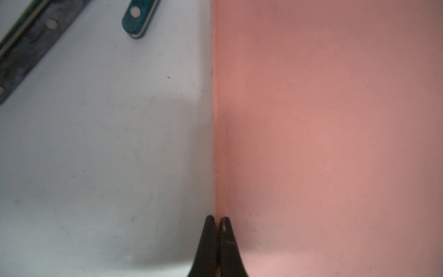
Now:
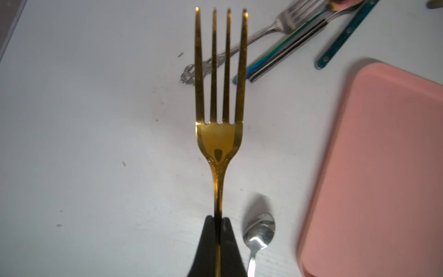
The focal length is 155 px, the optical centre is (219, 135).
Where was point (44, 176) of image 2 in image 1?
out of view
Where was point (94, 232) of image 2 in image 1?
out of view
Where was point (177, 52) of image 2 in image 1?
out of view
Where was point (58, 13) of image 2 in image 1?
out of view
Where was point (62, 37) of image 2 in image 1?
out of view
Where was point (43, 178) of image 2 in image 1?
out of view
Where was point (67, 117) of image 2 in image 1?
out of view
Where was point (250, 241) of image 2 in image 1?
out of view
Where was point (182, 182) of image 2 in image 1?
out of view
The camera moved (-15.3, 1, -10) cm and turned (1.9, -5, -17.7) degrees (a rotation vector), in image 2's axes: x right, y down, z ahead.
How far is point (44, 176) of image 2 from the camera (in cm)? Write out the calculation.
Match in image 1: out of view, so can't triangulate
Depth by eye: about 18.7 cm
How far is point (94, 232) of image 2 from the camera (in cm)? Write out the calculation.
Match in image 1: out of view, so can't triangulate
Depth by eye: about 18.6 cm
